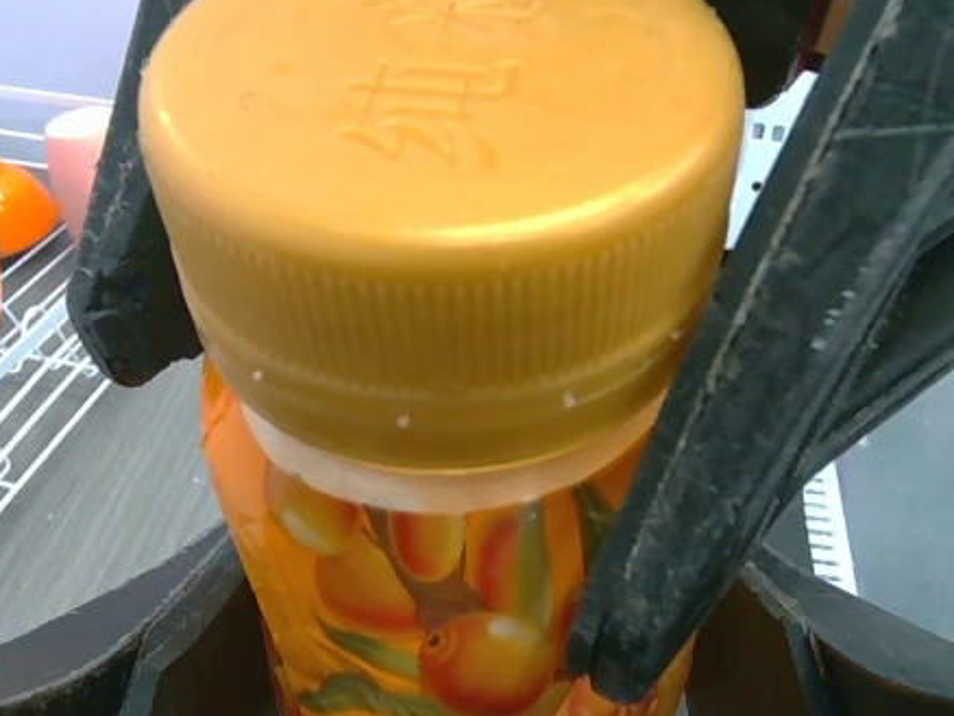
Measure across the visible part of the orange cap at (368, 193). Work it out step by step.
Actual size ≈ 4.0 cm
Edges: (155, 193), (728, 193)
Size in the image = 728 − 155 = 573 px
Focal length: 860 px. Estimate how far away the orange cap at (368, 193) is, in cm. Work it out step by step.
Distance from the camera = focal length × actual size ÷ size in the image = 860 × 4.0 ÷ 573 = 6.0 cm
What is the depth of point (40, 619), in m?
0.487
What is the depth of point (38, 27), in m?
0.799
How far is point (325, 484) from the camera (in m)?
0.077
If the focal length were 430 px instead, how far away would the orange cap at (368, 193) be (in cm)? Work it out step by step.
Distance from the camera = focal length × actual size ÷ size in the image = 430 × 4.0 ÷ 573 = 3.0 cm
